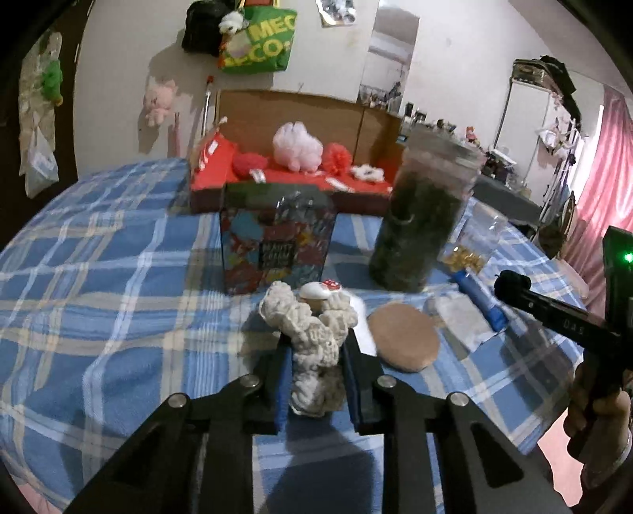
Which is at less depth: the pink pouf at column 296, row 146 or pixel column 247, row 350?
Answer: Pixel column 247, row 350.
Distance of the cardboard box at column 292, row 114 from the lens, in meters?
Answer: Around 0.385 m.
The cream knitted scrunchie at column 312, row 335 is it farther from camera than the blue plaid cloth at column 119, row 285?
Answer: No.
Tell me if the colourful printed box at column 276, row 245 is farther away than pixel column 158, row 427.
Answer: Yes.
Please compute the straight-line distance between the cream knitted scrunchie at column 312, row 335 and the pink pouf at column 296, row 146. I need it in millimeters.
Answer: Around 333 mm.
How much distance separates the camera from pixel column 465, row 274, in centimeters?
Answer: Around 21.0 cm.
